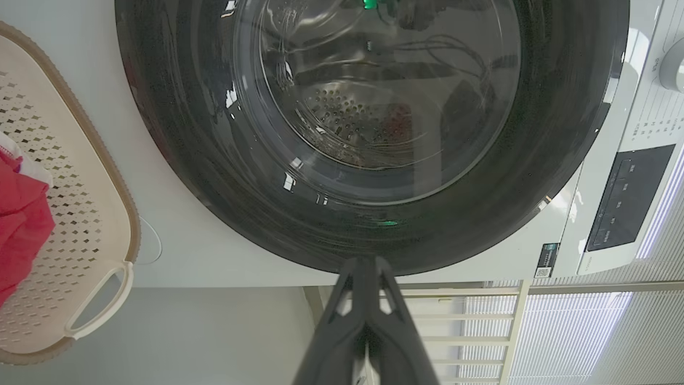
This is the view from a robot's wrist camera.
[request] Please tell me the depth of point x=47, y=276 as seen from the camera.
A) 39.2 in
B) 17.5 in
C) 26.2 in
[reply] B) 17.5 in
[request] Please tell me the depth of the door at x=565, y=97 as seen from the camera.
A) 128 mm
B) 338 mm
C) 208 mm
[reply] B) 338 mm
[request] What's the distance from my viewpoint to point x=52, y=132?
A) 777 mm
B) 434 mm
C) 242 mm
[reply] B) 434 mm
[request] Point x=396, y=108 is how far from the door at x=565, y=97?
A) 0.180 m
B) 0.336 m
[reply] A) 0.180 m
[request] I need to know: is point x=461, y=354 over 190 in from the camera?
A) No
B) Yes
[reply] A) No
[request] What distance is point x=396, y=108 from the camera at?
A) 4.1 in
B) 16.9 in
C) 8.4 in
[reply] B) 16.9 in
